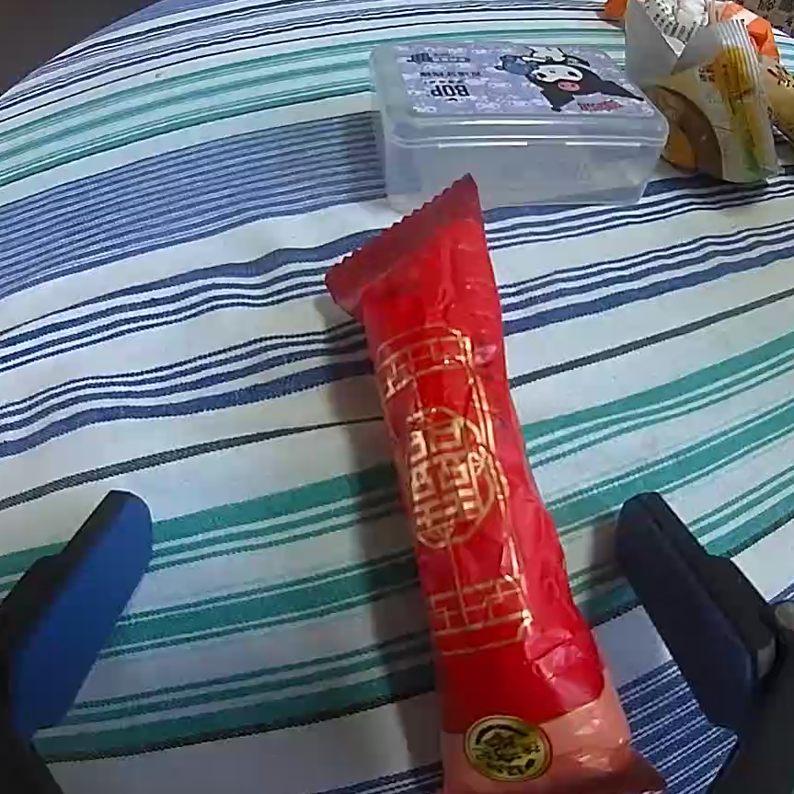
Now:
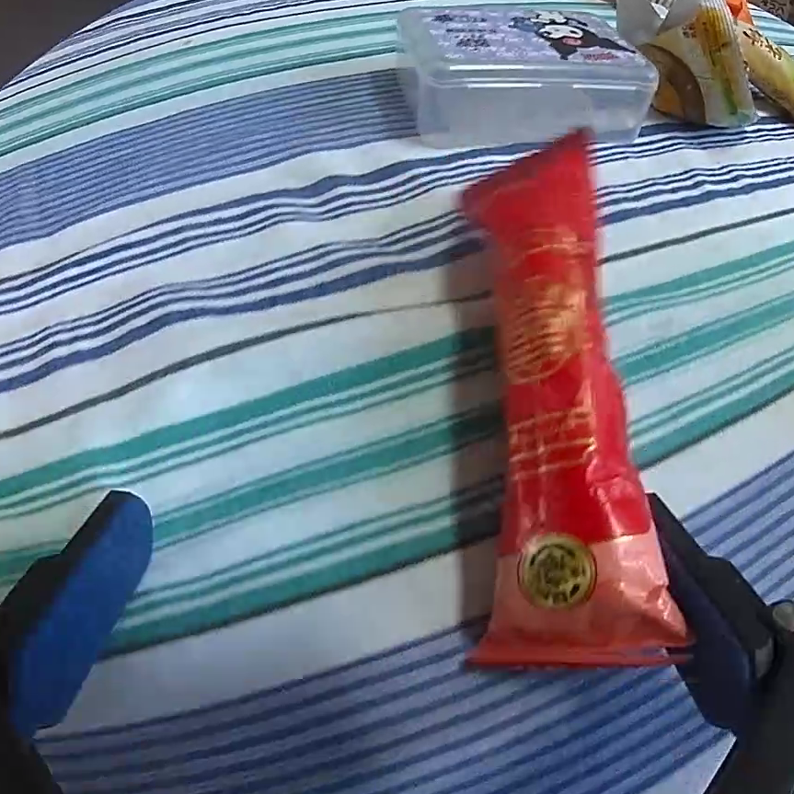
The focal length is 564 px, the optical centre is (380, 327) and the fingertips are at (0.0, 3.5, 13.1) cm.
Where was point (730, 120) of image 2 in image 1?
[749, 176]
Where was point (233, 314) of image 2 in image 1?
[156, 416]
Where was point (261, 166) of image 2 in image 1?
[211, 233]
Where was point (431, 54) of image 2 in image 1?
[399, 104]
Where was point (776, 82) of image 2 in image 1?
out of view
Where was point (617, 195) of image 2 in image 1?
[613, 273]
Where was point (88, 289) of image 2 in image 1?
[20, 371]
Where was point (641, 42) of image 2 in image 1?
[651, 84]
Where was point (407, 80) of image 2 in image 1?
[379, 128]
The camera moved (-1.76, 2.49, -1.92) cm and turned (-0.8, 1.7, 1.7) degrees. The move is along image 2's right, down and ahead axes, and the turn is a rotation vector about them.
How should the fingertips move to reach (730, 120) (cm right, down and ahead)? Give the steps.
In image 1: (749, 176)
Lens distortion: too large to triangulate
Depth ≈ 18.9 cm
Right of the camera ≈ 14.4 cm
Down from the camera ≈ -8.5 cm
From the fingertips = (right, down, depth) - fingertips = (14.4, -8.5, 18.9) - (0.0, 3.5, 13.1) = (14.4, -12.0, 5.8) cm
Would closing now pinch that exact spot? no
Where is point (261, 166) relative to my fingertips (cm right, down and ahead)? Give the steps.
In image 1: (211, 233)
Lens distortion: small
Corrected for the turn = (211, 233) rotated by (0.8, -1.7, -1.7) degrees = (189, 229)
Shift in x = 189 - 261 = -72 px
Pixels from centre = 189 - 380 = -191 px
Depth = (focal length × move right - pixels from centre × move ahead) / shift = (564 × (-1.76) - (-191) × (-1.92)) / (-72) = (-992.64 - 366.72) / (-72) = -1359.36 / (-72) = 18.9 cm
Right of the camera ≈ -4.2 cm
Down from the camera ≈ -5.6 cm
From the fingertips = (right, down, depth) - fingertips = (-4.2, -5.6, 18.9) - (0.0, 3.5, 13.1) = (-4.2, -9.1, 5.8) cm
Would closing now pinch that exact spot? no
